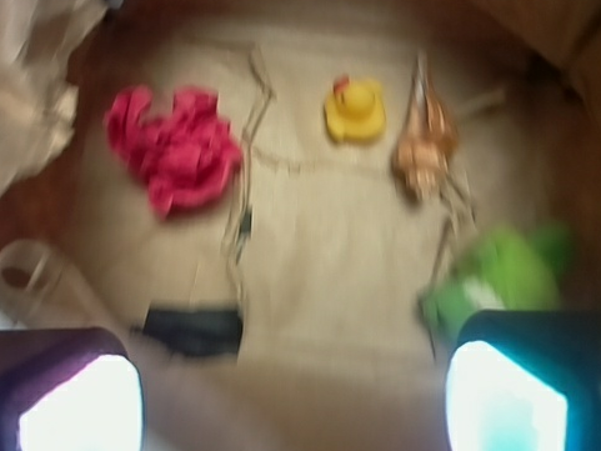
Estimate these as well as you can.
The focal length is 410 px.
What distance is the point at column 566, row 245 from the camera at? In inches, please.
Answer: about 7.7 in
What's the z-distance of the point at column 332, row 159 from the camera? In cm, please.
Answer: about 22.2 cm
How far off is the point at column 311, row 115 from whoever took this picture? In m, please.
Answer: about 0.223 m
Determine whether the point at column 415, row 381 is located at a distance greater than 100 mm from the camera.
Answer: yes
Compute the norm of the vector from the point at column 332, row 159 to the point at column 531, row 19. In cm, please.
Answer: about 11.0 cm
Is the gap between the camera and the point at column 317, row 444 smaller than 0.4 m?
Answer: yes
